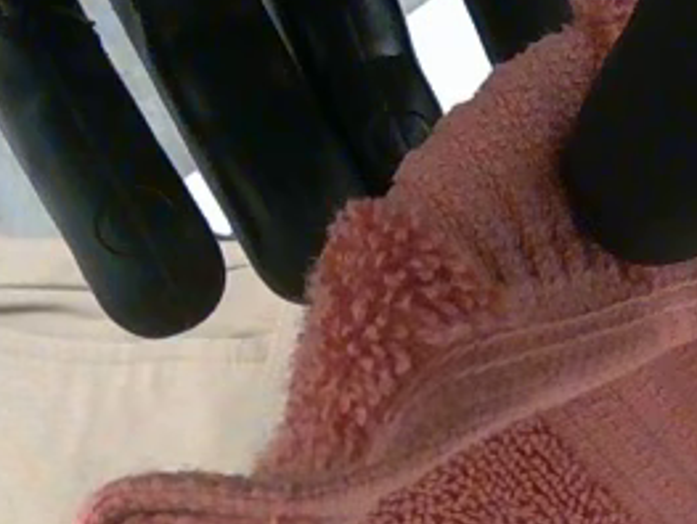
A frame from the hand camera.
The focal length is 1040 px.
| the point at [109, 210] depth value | 12.2 cm |
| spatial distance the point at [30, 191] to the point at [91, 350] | 46.2 cm |
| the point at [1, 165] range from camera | 72.7 cm |
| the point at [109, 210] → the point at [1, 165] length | 64.1 cm |
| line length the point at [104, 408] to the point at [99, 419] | 0.3 cm |
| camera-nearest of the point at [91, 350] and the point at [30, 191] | The point at [91, 350] |
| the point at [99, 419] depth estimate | 28.6 cm |
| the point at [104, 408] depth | 28.8 cm |
